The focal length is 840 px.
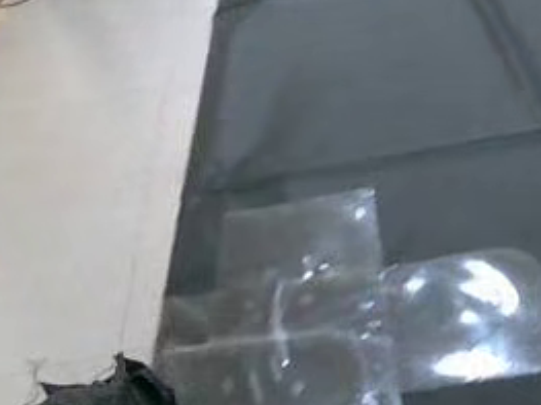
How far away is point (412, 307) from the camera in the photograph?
27.3cm

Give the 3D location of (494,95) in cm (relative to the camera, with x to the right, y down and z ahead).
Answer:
(10.1, -4.8, 37.3)

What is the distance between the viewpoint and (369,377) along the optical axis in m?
0.25

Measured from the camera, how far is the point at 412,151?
1.154 ft

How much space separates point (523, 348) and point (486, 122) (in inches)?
5.40

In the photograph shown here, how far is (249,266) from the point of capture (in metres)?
0.31

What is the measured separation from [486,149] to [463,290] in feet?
0.29

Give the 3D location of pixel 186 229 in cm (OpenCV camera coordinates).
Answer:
(-3.3, 1.1, 34.0)

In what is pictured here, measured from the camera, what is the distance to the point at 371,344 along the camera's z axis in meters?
0.26

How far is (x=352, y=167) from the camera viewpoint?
351 mm

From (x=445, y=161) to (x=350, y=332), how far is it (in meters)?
0.10

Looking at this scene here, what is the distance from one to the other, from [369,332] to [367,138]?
0.401 feet

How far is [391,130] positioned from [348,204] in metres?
0.06

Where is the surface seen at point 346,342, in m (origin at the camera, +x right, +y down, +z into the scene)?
(0.025, 0.045, 0.266)

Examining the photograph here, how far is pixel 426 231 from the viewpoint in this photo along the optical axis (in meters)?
0.30

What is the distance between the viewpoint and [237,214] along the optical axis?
0.34m

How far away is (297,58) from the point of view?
451mm
